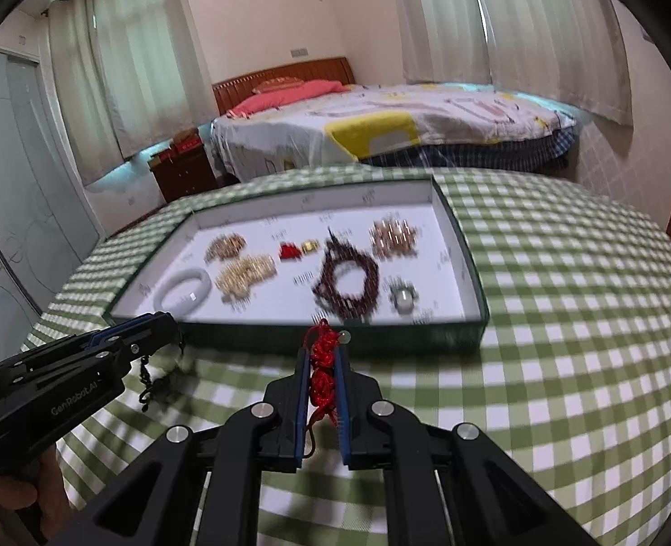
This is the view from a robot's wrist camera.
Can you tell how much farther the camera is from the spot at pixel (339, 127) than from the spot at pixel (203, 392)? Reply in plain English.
Taking the spot at pixel (203, 392) as the reference, the spot at pixel (339, 127) is farther away by 331 mm.
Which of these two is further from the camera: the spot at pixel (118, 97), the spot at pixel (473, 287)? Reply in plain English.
Between the spot at pixel (118, 97) and the spot at pixel (473, 287), the more distant from the lens is the spot at pixel (118, 97).
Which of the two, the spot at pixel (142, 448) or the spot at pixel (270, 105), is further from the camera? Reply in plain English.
Of the two, the spot at pixel (142, 448) and the spot at pixel (270, 105), the farther is the spot at pixel (270, 105).
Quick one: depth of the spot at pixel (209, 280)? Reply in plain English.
The spot at pixel (209, 280) lies at roughly 256 mm from the camera.
